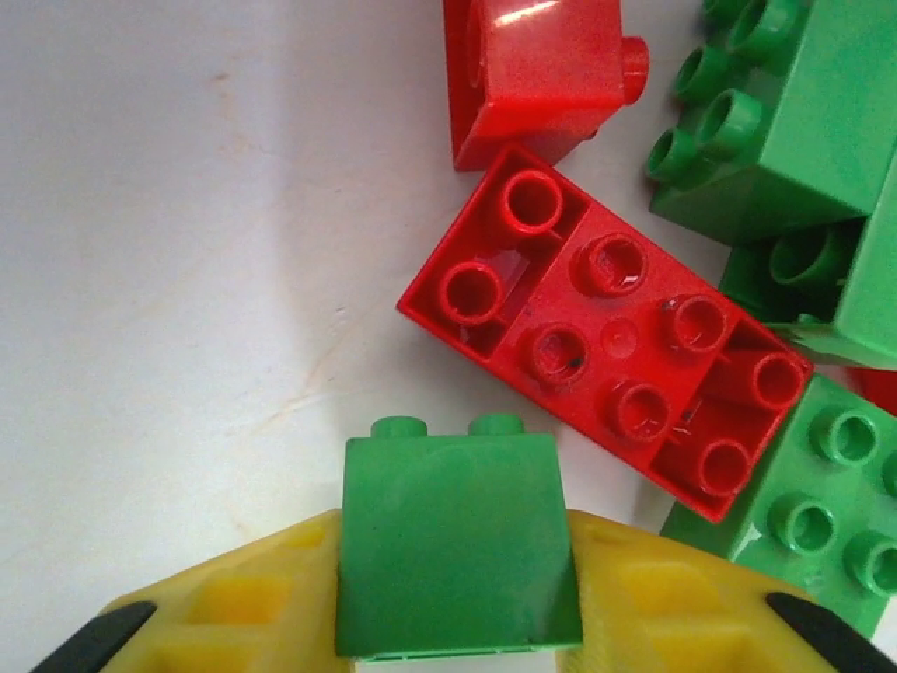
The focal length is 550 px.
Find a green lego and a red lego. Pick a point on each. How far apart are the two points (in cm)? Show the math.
Green lego: pixel (456, 557), depth ≈ 7.5 cm
Red lego: pixel (540, 283), depth ≈ 8.3 cm
Offset in the image plane ≈ 4.0 cm
Depth offset = 8.3 - 7.5 = 0.8 cm
Straight-line distance = √(offset in the image plane² + depth offset²) = √(4.0² + 0.8²) = 4.1 cm
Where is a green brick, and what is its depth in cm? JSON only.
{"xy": [779, 146], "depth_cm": 7.6}
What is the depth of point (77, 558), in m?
0.093
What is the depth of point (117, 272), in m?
0.093
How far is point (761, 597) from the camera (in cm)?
6.3
